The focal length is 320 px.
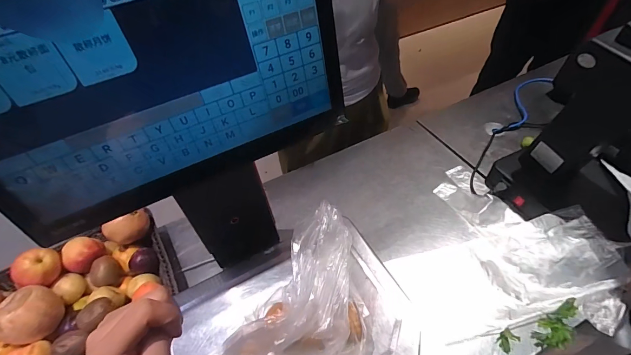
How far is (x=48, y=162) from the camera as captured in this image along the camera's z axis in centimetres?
31.6

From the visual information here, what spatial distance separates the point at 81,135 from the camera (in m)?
0.318

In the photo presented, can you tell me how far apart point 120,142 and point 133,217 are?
1.274 feet

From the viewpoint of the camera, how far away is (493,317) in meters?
0.580

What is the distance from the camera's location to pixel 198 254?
758mm

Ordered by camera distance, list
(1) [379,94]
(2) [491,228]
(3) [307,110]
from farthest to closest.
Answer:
(1) [379,94], (2) [491,228], (3) [307,110]

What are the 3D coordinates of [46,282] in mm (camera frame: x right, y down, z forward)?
(-496, 193, 594)

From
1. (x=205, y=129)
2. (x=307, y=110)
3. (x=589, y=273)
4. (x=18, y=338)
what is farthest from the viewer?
(x=589, y=273)

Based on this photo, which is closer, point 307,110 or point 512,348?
point 307,110

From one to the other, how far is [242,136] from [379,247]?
16.97 inches

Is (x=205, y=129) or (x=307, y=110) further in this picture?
(x=307, y=110)

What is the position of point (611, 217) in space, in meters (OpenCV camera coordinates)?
(0.584, 0.080, 0.635)

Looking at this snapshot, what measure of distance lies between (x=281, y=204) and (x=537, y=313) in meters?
0.557

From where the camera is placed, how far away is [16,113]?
0.975ft

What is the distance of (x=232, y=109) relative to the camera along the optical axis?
0.367 metres

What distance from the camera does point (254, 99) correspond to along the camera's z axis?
0.371 meters

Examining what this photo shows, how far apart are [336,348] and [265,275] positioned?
0.665 feet

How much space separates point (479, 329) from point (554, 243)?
0.225 m

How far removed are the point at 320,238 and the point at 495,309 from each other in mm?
380

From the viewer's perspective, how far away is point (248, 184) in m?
0.518

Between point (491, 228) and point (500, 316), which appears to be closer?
point (500, 316)

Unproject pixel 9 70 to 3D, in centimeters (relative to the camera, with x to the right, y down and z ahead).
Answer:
(-26.3, -9.2, 27.6)

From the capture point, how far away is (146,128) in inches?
13.37
